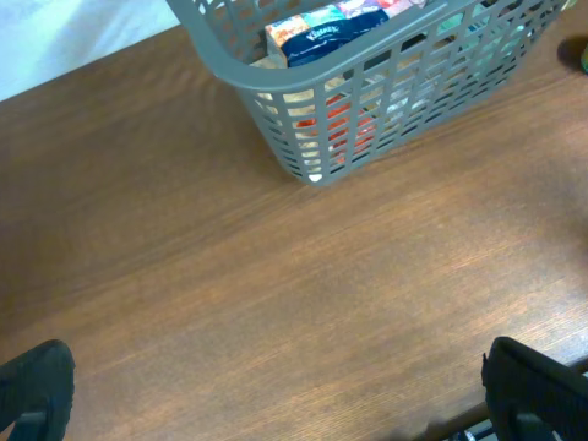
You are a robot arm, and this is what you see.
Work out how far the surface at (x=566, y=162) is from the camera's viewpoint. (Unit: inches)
20.5 in.
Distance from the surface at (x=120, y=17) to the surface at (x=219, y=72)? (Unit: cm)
49.6 cm.
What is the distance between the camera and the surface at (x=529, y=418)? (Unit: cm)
8.3 cm.
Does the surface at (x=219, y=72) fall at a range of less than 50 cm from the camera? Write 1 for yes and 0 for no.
1
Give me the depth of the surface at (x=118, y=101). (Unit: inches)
25.9 in.
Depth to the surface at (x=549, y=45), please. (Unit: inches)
23.2 in.
